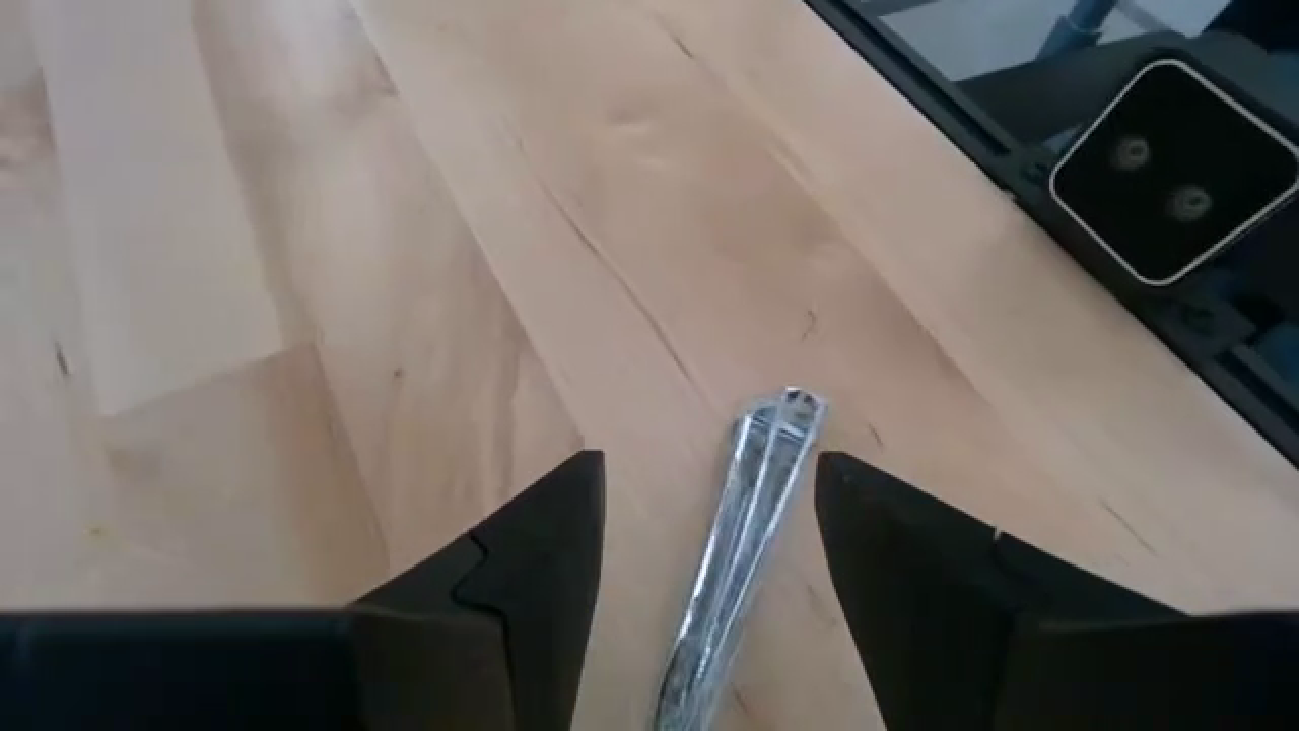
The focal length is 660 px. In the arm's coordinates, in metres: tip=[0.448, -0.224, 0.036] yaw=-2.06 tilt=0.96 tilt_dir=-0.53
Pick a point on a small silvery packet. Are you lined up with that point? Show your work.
Small silvery packet: at (741, 537)
Spot straight below the gripper: (697, 552)
Error right in the picture: about 0.008 m
Error up in the picture: about 0.003 m
Picture right, in the arm's axes = (cos(yaw), sin(yaw)) = (cos(-2.06), sin(-2.06)) = (-0.470, -0.883)
Picture up, in the arm's axes = (-sin(yaw), cos(yaw)) = (0.883, -0.470)
Move = error right * picture right + error up * picture up = 0.008 * (-0.470, -0.883) + 0.003 * (0.883, -0.470) = (-0.001, -0.008) m
New position = tip + move = (0.448, -0.224) + (-0.001, -0.008) = (0.447, -0.232) m
Distance to move = sqrt((-0.001)^2 + (-0.008)^2) = 0.008 m
Lined up (within 0.02 m)? 0.008 < 0.02, so yes
